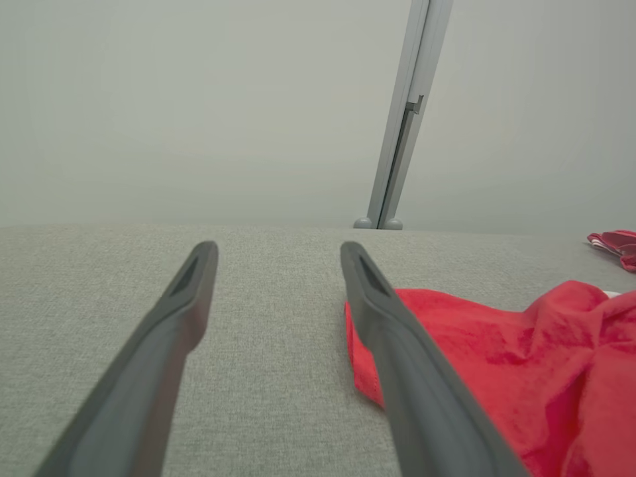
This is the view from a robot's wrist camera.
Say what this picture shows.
It shows a gripper's two fingers above a grey textured surface with a crumpled red cloth on the right and a pale backdrop behind.
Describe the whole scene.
Two dark grey gripper fingers reach in from the bottom over a grey, textured surface. A crumpled bright red cloth lies on the right, with a bit of darker red patterned material near the right edge behind it. In the background is a plain pale wall or panel with a slanted metal frame in front of it or set into it.
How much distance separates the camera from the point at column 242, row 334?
Approximately 242 mm
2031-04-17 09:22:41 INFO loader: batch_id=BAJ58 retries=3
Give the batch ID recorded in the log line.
The batch ID is BAJ58.
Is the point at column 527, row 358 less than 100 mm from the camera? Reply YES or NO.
NO
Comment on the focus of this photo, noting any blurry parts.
The gripper fingers in the foreground are blurry, while the surface and the things on it look fairly sharp.
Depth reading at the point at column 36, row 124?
Approximately 556 mm
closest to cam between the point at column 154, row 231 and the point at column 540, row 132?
The point at column 154, row 231
